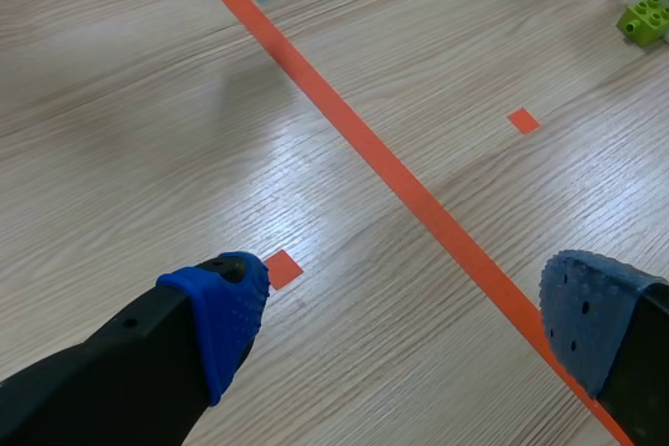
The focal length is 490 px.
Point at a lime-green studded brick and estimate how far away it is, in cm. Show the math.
Pixel: (644, 20)
Edges: (631, 38), (660, 2)
Span in the image = √((660 − 631)² + (38 − 2)²) = 46 px
Actual span ≈ 4.0 cm
Depth = focal length × actual span / span in the image = 490 × 4.0 / 46 = 42.6 cm
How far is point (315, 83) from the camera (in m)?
0.347
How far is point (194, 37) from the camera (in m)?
0.351
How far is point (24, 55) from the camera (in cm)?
32.5
